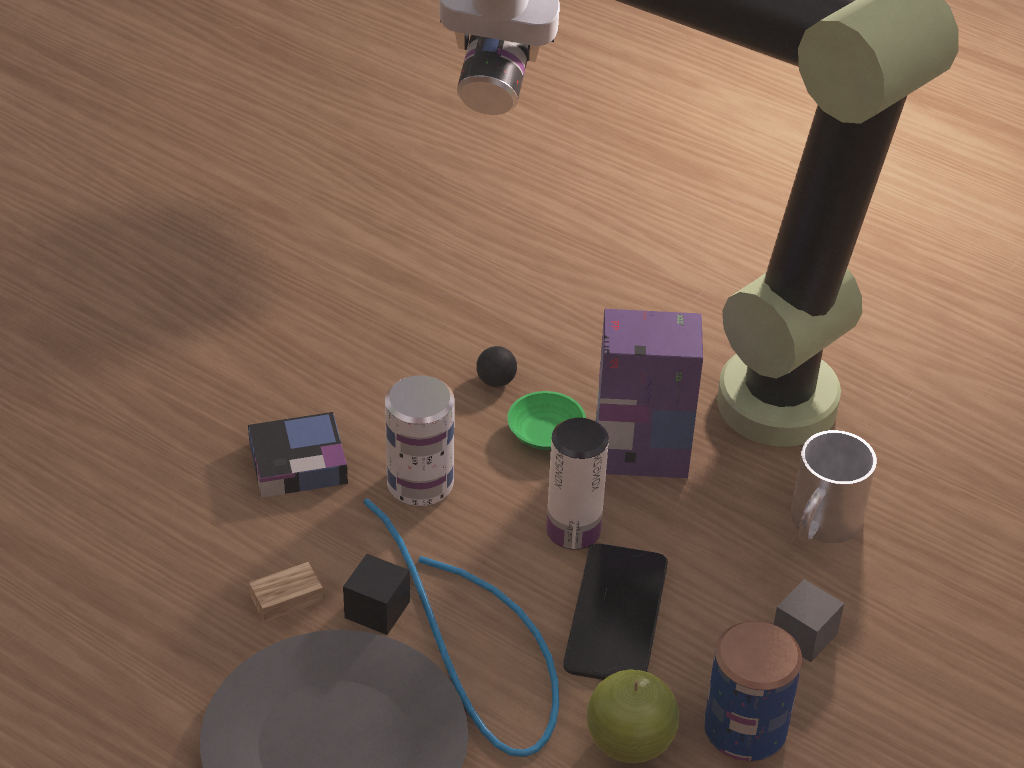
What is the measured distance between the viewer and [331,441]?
1966 mm

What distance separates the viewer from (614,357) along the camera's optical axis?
1.87 meters

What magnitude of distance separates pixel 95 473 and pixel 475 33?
598 mm

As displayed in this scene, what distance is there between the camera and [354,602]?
5.957 feet

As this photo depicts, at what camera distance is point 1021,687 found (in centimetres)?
180.1

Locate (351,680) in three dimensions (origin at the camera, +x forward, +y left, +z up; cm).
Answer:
(178.1, 14.4, -26.7)

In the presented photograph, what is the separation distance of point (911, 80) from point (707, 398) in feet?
1.60

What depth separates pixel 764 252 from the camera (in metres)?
2.24

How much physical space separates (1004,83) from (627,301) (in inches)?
25.78

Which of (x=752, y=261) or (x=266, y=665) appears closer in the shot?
(x=266, y=665)

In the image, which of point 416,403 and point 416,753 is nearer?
point 416,753

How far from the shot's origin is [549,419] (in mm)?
2030

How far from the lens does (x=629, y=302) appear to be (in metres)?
2.17

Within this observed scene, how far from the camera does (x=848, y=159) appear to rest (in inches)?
69.45

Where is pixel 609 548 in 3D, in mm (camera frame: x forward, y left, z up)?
(1899, -94, -158)

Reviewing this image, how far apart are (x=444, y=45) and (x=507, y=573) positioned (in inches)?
34.89

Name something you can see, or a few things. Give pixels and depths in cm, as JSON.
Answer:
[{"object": "can", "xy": [752, 690], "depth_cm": 166.1}, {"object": "cube", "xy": [810, 618], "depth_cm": 179.6}]

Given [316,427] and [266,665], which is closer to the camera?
[266,665]
